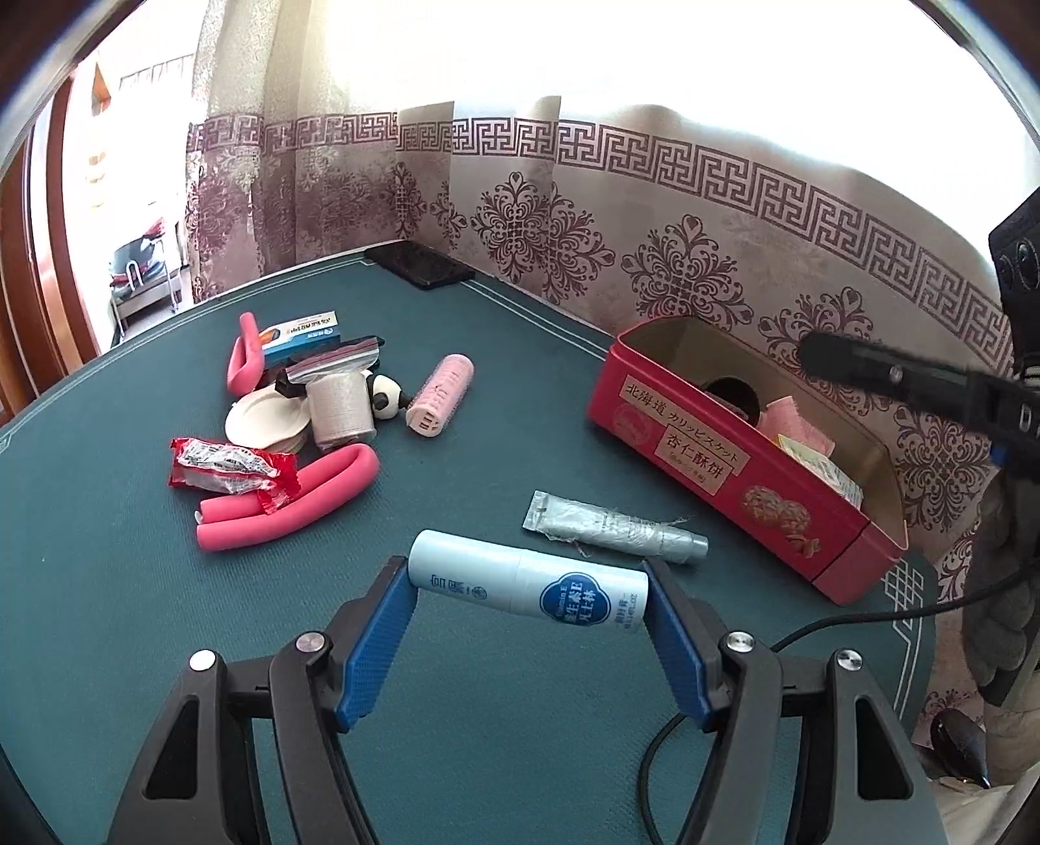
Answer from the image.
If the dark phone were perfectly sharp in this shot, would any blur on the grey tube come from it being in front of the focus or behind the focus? in front of the focus
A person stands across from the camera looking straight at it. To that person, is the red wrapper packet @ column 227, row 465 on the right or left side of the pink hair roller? right
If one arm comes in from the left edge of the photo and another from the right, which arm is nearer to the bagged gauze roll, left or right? left
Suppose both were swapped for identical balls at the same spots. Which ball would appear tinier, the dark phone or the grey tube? the dark phone
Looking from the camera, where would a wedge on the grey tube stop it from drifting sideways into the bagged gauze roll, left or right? left
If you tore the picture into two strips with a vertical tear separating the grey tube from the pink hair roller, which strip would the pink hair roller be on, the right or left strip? left
